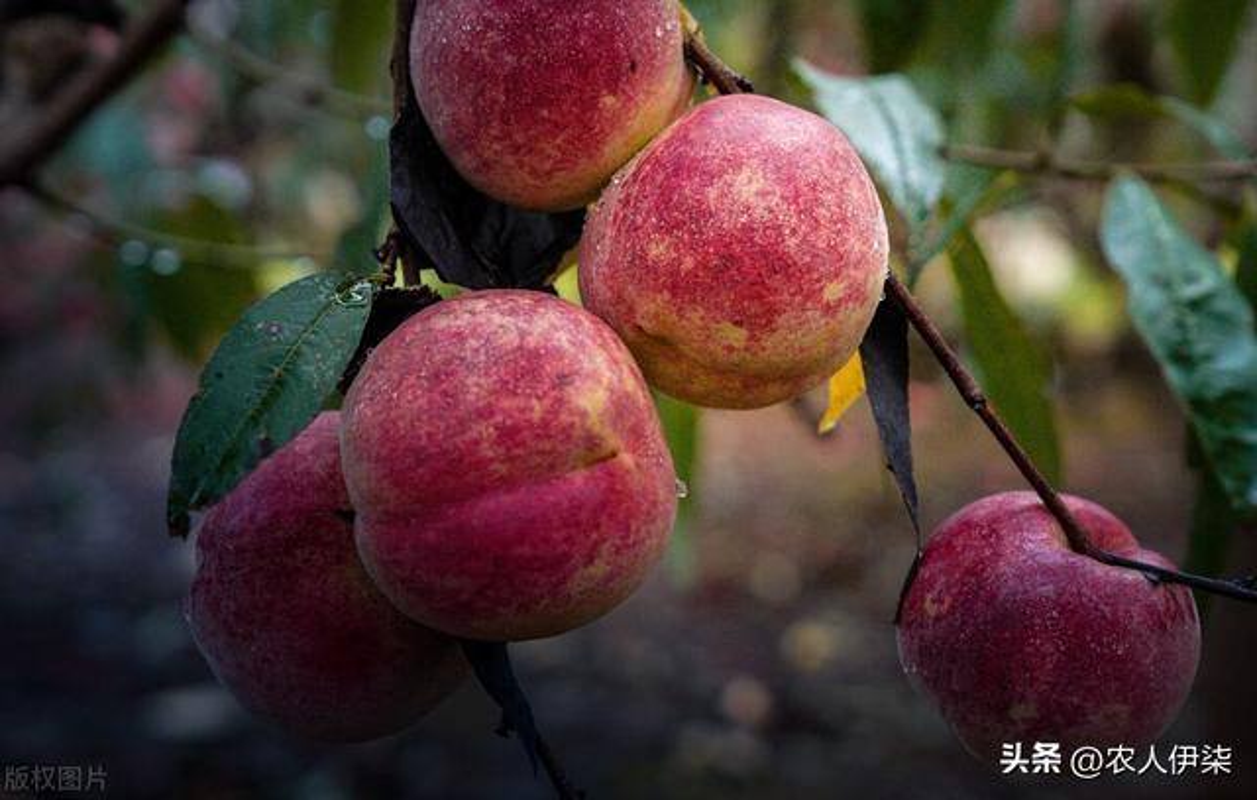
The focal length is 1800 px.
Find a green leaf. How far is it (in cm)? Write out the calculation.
Position in the image: (264, 386)
Edges: (167, 521), (348, 280)
Span in pixels = √((348 − 167)² + (521 − 280)²) = 301 px
Physical span ≈ 6.3 cm
Depth = focal length × physical span / span in pixels = 1800 × 6.3 / 301 = 37.7 cm
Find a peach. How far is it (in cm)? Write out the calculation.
Position in the image: (507, 468)
Edges: (460, 299), (550, 633)
Span in pixels = √((550 − 460)² + (633 − 299)²) = 346 px
Physical span ≈ 7.0 cm
Depth = focal length × physical span / span in pixels = 1800 × 7.0 / 346 = 36.4 cm
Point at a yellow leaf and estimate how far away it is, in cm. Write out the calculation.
Position in the image: (843, 392)
Edges: (823, 433), (859, 354)
Span in pixels = √((859 − 823)² + (433 − 354)²) = 87 px
Physical span ≈ 2.2 cm
Depth = focal length × physical span / span in pixels = 1800 × 2.2 / 87 = 45.5 cm
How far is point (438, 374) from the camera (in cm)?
36.3
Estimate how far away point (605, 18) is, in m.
0.392
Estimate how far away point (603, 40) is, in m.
0.392
